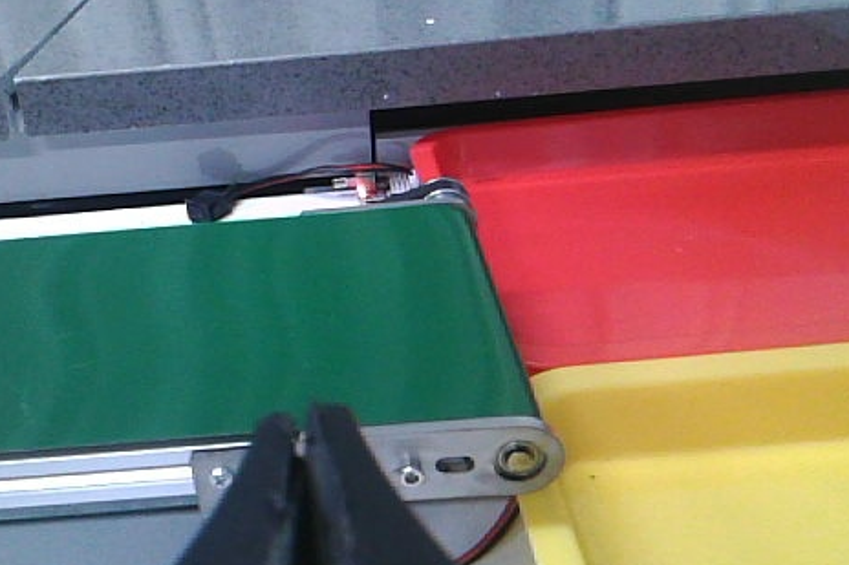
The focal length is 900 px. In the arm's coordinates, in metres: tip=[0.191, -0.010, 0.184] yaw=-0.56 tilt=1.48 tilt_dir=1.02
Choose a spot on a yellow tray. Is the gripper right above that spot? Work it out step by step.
Yellow tray: at (740, 512)
Spot straight below the gripper: below the picture
Gap right in the picture ≈ 0.140 m
Gap up in the picture ≈ 0.159 m
Picture right, in the arm's axes = (cos(yaw), sin(yaw)) = (cos(-0.56), sin(-0.56)) = (0.847, -0.531)
Picture up, in the arm's axes = (-sin(yaw), cos(yaw)) = (0.531, 0.847)
Move = gap right * picture right + gap up * picture up = 0.140 * (0.847, -0.531) + 0.159 * (0.531, 0.847) = (0.203, 0.060) m
New position = tip + move = (0.191, -0.010) + (0.203, 0.060) = (0.394, 0.050) m
Distance to move = sqrt(0.203^2 + 0.060^2) = 0.212 m
Lined up (within 0.02 m)? 0.212 >= 0.02, so no
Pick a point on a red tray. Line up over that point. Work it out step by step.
Red tray: at (634, 238)
Spot straight below the gripper: below the picture
Gap right in the picture ≈ 0.170 m
Gap up in the picture ≈ 0.363 m
Picture right, in the arm's axes = (cos(yaw), sin(yaw)) = (cos(-0.56), sin(-0.56)) = (0.847, -0.531)
Picture up, in the arm's axes = (-sin(yaw), cos(yaw)) = (0.531, 0.847)
Move = gap right * picture right + gap up * picture up = 0.170 * (0.847, -0.531) + 0.363 * (0.531, 0.847) = (0.337, 0.217) m
New position = tip + move = (0.191, -0.010) + (0.337, 0.217) = (0.528, 0.207) m
Distance to move = sqrt(0.337^2 + 0.217^2) = 0.401 m
Already lined up (within 0.02 m)? 0.401 >= 0.02, so no
